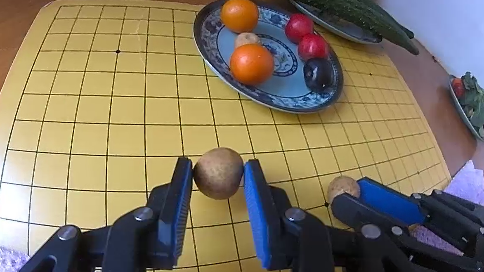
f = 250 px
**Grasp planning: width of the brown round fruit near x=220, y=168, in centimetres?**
2.3 centimetres

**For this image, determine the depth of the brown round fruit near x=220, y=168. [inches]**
4.5 inches

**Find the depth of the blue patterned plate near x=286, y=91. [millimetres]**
202 millimetres

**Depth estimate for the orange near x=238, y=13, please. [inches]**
8.3 inches

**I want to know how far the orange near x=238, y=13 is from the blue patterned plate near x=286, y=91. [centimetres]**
8.0 centimetres

